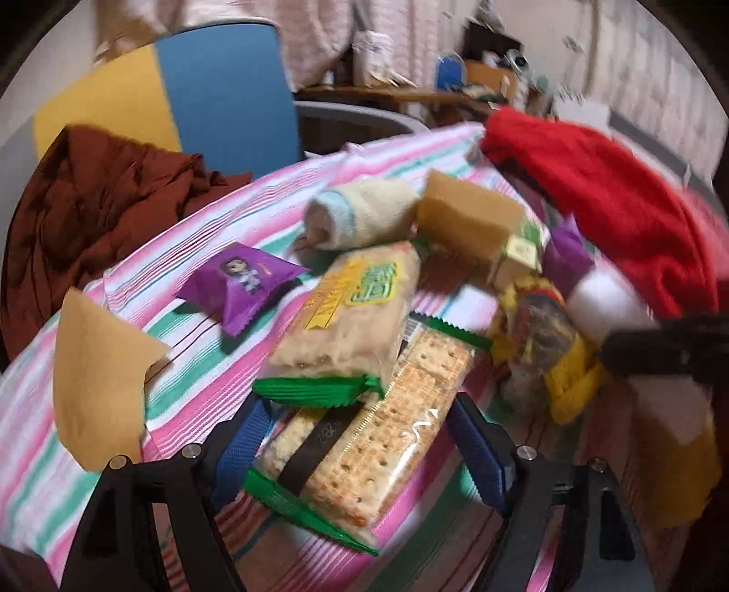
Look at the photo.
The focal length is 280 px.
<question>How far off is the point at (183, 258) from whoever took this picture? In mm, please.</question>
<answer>That's 182 millimetres.</answer>
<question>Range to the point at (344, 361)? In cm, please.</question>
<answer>Depth: 8.9 centimetres.</answer>
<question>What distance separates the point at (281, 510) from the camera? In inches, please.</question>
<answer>Approximately 3.1 inches.</answer>
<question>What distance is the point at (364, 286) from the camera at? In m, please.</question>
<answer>0.120 metres, roughly.</answer>
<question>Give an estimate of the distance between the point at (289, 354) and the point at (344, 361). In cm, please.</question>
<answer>They're about 2.3 centimetres apart.</answer>
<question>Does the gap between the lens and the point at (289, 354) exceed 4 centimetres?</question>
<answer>Yes.</answer>
